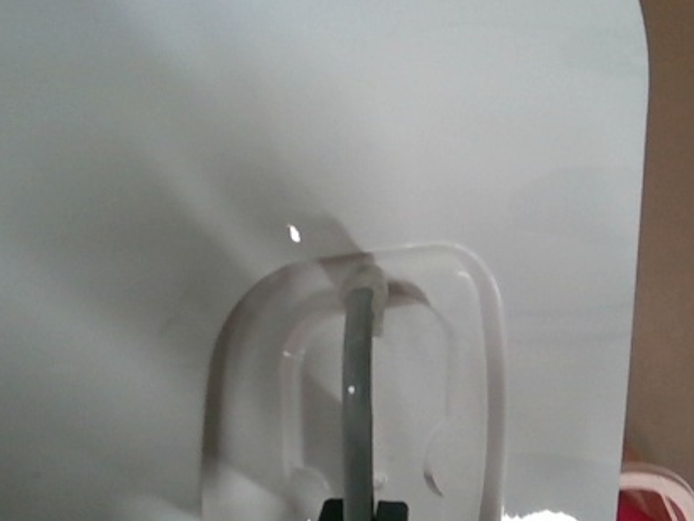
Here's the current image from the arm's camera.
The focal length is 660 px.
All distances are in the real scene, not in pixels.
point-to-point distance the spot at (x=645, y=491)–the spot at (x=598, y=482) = 225 millimetres
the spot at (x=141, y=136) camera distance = 166 millimetres
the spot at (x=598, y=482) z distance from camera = 209 millimetres
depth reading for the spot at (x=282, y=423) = 179 millimetres
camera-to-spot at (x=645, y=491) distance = 394 millimetres
